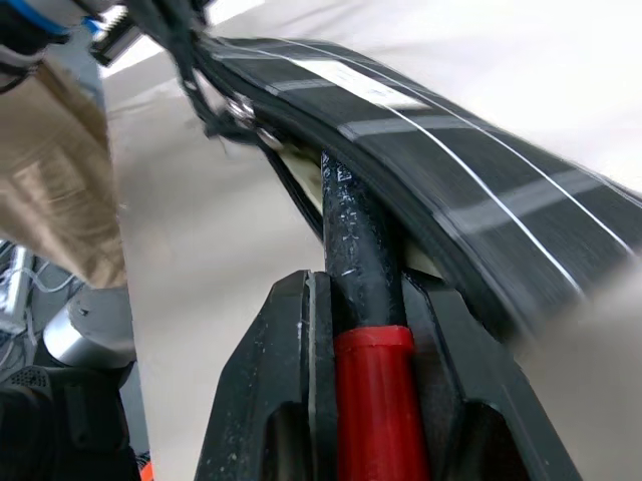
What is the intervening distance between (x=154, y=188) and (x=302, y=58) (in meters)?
0.156

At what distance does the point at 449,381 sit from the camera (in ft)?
0.200

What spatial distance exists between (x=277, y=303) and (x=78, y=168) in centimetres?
68.9

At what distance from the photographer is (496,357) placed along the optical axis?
64mm

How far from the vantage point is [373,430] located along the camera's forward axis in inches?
2.55

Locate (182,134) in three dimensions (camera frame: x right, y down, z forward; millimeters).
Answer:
(-100, -78, 293)

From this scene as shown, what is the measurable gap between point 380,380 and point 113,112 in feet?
1.199

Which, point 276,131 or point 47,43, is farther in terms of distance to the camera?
point 47,43

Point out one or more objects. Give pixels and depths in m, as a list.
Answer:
- slim black-and-red marker [368,331]: 0.074 m

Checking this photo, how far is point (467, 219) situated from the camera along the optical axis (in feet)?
0.314

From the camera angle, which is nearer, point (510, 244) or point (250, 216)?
point (510, 244)

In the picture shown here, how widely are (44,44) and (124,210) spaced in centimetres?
14.5

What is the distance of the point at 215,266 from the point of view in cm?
21.2

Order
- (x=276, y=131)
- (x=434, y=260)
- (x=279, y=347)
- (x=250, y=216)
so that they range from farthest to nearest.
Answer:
(x=250, y=216) → (x=276, y=131) → (x=434, y=260) → (x=279, y=347)

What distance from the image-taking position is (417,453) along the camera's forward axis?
0.211 feet

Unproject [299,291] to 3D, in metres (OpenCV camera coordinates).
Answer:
(-0.004, 0.010, 0.081)

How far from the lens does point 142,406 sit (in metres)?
0.183

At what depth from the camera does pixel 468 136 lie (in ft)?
0.407
